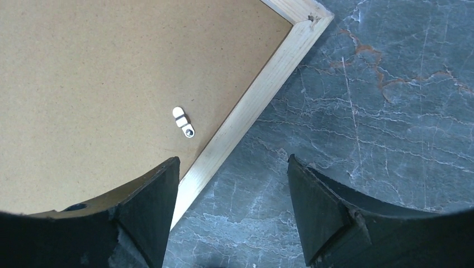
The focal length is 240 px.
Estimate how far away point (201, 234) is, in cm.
19.9
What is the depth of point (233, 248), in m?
0.20
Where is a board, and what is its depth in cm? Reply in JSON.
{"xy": [109, 61], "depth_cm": 16.8}
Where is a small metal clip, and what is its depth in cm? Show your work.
Pixel: (183, 123)
Opposite edges: (174, 107), (191, 137)
Apparent size = √((191 - 174)² + (137 - 107)²) = 34 px
Real size ≈ 2.4 cm
Depth = focal length · real size / apparent size = 240 · 2.4 / 34 = 16.9 cm
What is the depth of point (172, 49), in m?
0.16
